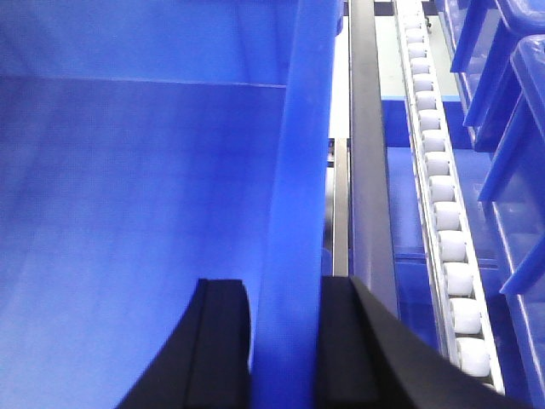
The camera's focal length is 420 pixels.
Could you estimate how far the roller track located at 443,213 is from the camera, in inches? -> 17.2 in.
Tell me the distance from the camera to the point at 468,85. Give it in inches. -> 21.2 in.
Tell me which of the point at 293,197 and the point at 482,388 sits nearer to the lens. -> The point at 482,388.
